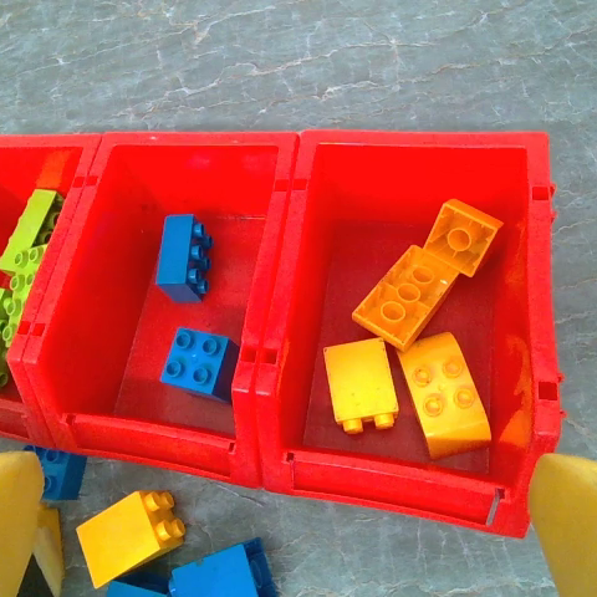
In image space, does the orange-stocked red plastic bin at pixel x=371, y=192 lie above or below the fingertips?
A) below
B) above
B)
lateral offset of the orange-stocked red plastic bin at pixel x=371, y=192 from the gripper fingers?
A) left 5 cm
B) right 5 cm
B)
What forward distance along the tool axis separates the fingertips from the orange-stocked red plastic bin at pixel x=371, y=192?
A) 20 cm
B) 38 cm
A)
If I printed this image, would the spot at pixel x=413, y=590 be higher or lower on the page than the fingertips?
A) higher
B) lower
B)
